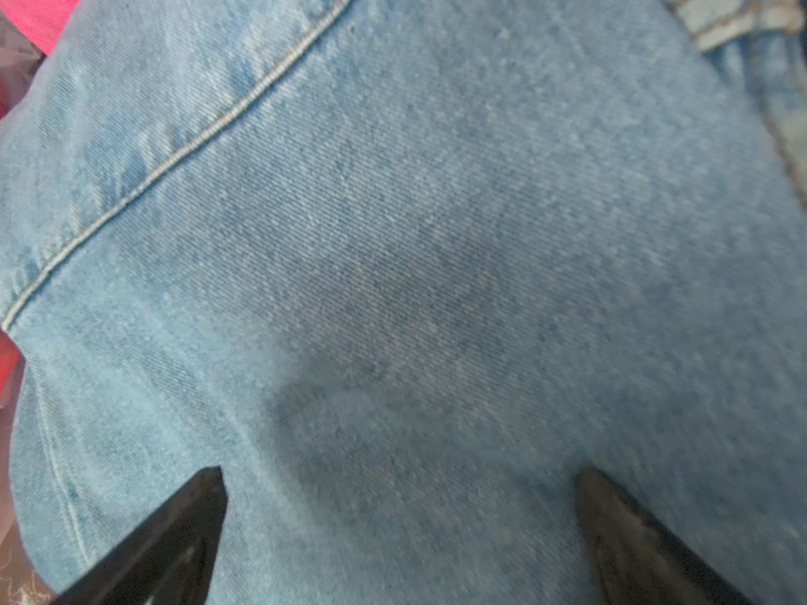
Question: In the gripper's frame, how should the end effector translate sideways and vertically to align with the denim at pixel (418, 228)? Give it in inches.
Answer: 0.2 inches to the right, 2.1 inches up

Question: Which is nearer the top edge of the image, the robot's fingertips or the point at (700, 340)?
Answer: the point at (700, 340)

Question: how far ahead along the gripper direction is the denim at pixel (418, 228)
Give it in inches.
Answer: about 1.0 inches

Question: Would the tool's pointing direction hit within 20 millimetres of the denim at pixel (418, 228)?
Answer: no

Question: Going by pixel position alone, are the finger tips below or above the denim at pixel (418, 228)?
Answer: below

